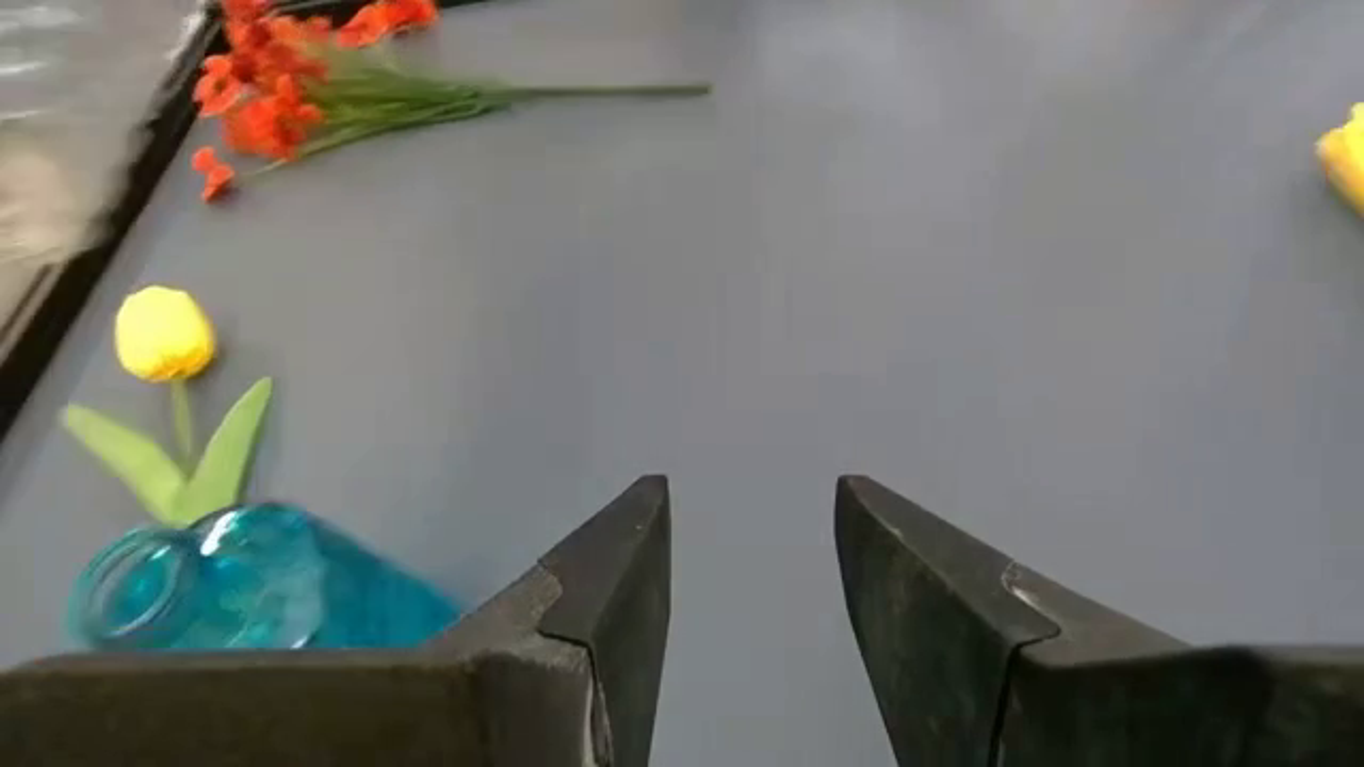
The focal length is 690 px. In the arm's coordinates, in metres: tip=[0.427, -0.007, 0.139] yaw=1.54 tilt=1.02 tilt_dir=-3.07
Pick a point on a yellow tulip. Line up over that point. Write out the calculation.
Yellow tulip: at (163, 335)
Where the gripper would land: (794, 713)
Error right in the picture ≈ -0.276 m
Error up in the picture ≈ 0.162 m
Picture right, in the arm's axes = (cos(yaw), sin(yaw)) = (cos(1.54), sin(1.54)) = (0.031, 1.000)
Picture up, in the arm's axes = (-sin(yaw), cos(yaw)) = (-1.000, 0.031)
Move = error right · picture right + error up · picture up = -0.276 · (0.031, 1.000) + 0.162 · (-1.000, 0.031) = (-0.171, -0.271) m
New position = tip + move = (0.427, -0.007) + (-0.171, -0.271) = (0.256, -0.278) m
Distance to move = √((-0.171)² + (-0.271)²) = 0.320 m
Lined up already (within 0.02 m)? 0.320 ≥ 0.02, so no
